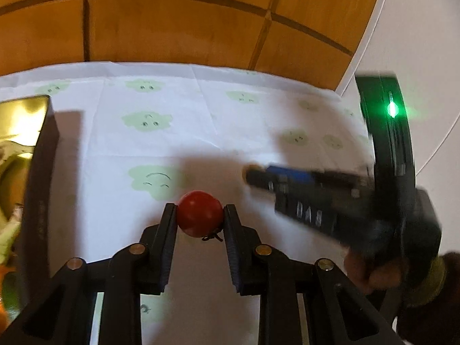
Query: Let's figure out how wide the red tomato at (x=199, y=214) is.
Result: 2.6 cm
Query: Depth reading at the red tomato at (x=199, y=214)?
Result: Around 11.1 cm.
